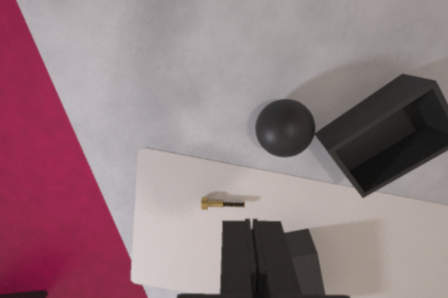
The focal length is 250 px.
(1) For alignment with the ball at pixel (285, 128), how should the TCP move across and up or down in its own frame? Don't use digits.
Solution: Right: four centimetres / up: zero centimetres.
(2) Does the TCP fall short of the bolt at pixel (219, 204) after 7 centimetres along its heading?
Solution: Yes.
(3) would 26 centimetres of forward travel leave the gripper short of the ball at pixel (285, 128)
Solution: No.
